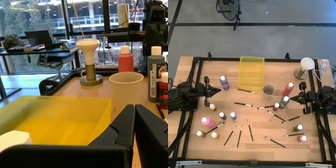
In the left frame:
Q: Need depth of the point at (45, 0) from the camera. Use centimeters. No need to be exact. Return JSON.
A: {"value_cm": 353}
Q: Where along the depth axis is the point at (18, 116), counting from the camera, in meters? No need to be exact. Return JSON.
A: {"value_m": 0.48}
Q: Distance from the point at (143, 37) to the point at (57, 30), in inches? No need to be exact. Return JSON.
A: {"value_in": 132}
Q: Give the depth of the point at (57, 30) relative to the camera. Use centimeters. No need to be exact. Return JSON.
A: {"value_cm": 368}
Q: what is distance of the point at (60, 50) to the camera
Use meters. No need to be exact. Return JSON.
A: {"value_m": 2.05}
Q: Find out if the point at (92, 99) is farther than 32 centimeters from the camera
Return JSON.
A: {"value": true}
